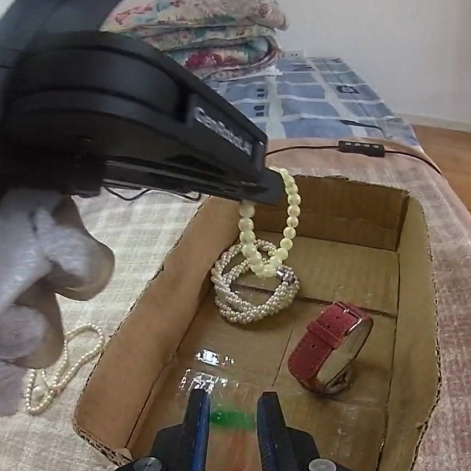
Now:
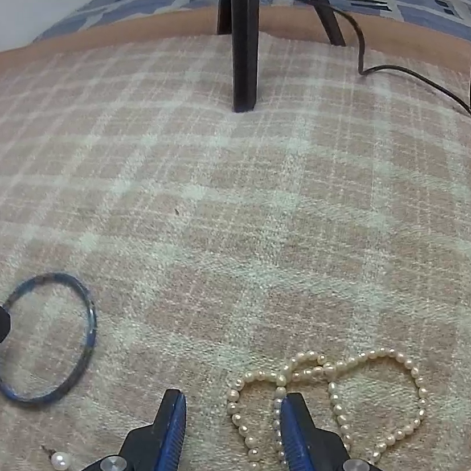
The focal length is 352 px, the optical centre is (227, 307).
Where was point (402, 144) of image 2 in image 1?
[134, 236]
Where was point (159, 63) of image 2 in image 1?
hidden
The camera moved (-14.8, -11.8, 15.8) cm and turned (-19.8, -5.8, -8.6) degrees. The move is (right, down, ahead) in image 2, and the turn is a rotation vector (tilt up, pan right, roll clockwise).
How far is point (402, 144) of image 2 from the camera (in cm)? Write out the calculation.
Match in image 1: (134, 236)
Lens distortion: too large to triangulate
Estimated depth: about 17.3 cm
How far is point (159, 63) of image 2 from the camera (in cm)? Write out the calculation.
Match in image 1: hidden, so can't triangulate
Estimated depth: about 24.4 cm
